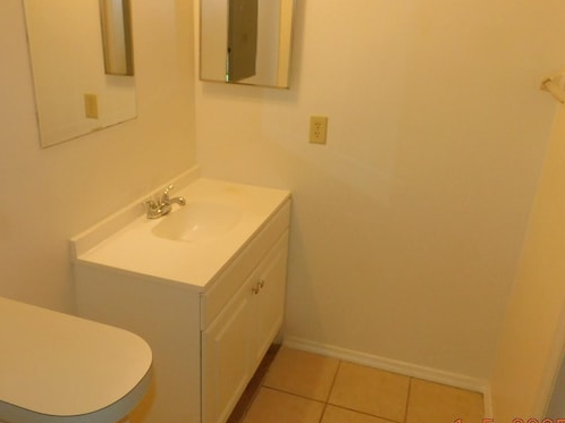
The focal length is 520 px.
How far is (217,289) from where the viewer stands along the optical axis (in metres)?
1.59

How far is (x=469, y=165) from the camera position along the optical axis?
2.07 meters

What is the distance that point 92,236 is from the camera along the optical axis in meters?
1.68

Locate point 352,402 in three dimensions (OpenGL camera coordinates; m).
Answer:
(0.30, -0.82, -2.27)

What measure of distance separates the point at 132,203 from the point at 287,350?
1133 millimetres

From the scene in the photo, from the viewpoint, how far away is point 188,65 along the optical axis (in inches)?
85.4

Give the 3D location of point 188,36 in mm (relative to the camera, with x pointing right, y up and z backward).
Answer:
(-385, 717, -2138)

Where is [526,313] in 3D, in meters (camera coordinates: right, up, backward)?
(0.85, -0.36, -1.88)

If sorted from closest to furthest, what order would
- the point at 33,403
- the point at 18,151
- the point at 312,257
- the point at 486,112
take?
the point at 33,403 < the point at 18,151 < the point at 486,112 < the point at 312,257

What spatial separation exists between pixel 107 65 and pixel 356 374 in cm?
171

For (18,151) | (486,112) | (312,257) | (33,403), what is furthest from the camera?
(312,257)

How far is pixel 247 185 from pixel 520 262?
116 cm

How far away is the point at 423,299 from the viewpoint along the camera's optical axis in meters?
2.34

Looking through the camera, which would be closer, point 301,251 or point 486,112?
point 486,112

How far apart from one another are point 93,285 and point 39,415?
2.88 feet

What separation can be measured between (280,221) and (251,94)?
550 mm

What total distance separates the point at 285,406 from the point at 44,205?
1.32 meters

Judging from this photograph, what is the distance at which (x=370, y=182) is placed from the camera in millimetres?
2203

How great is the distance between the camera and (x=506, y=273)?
86.4 inches

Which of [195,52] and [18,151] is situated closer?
[18,151]

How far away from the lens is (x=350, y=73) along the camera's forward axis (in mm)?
2077

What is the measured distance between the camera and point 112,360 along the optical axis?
0.93 meters
